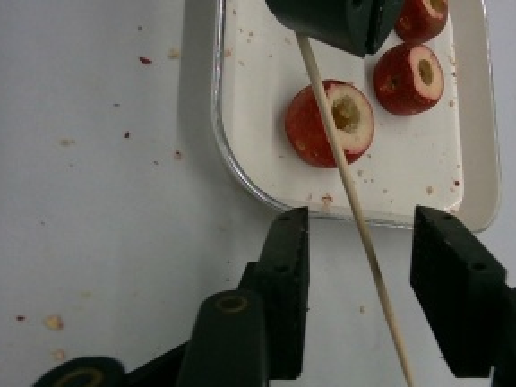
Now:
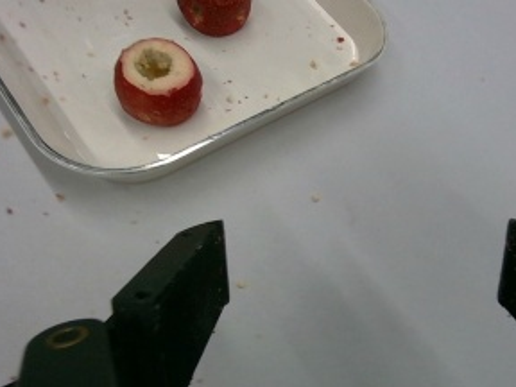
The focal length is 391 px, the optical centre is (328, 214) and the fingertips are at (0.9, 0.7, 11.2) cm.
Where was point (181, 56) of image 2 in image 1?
[368, 125]
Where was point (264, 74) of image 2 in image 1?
[395, 170]
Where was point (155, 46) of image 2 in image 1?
[357, 99]
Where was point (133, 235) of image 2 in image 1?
[215, 243]
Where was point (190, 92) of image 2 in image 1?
[352, 159]
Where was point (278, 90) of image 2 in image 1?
[396, 193]
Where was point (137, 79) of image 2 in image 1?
[329, 120]
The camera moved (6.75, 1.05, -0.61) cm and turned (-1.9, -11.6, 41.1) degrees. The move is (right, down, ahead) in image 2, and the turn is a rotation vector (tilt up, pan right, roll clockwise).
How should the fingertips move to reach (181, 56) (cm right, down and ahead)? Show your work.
In image 1: (368, 125)
Lens distortion: small
With the camera's turn undone = (368, 125) rotated by (1.9, 11.6, -41.1) degrees = (368, 78)
Parallax in x = 368 − 181 = 187 px
Pixels from centre = 368 − 328 = 40 px
Depth = (focal length × move right − pixels from centre × move ahead) / parallax = (391 × 6.75 − 40 × (-0.61)) / 187 = (2639.25 − (-24.4)) / 187 = 2663.65 / 187 = 14.2 cm
Right of the camera = (x − centre x) × depth / focal length = (181 − 328) × 14.2 / 391 = -5.3 cm
Down from the camera = (y − centre y) × depth / focal length = (56 − 214) × 14.2 / 391 = -5.7 cm
Offset = (right, down, depth) − fingertips = (-5.3, -5.7, 14.2) − (0.9, 0.7, 11.2) = (-6.2, -6.4, 3.0) cm
Would the fingertips close on that exact spot? no
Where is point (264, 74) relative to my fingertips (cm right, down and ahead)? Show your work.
In image 1: (395, 170)
Lens distortion: small
With the camera's turn undone = (395, 170) rotated by (1.9, 11.6, -41.1) degrees = (421, 92)
Parallax in x = 421 − 264 = 157 px
Pixels from centre = 421 − 328 = 93 px
Depth = (focal length × move right − pixels from centre × move ahead) / parallax = (391 × 6.75 − 93 × (-0.61)) / 157 = (2639.25 − (-56.73)) / 157 = 2695.98 / 157 = 17.2 cm
Right of the camera = (x − centre x) × depth / focal length = (264 − 328) × 17.2 / 391 = -2.8 cm
Down from the camera = (y − centre y) × depth / focal length = (74 − 214) × 17.2 / 391 = -6.2 cm
Offset = (right, down, depth) − fingertips = (-2.8, -6.2, 17.2) − (0.9, 0.7, 11.2) = (-3.7, -6.9, 6.0) cm
Would the fingertips close on that exact spot? no
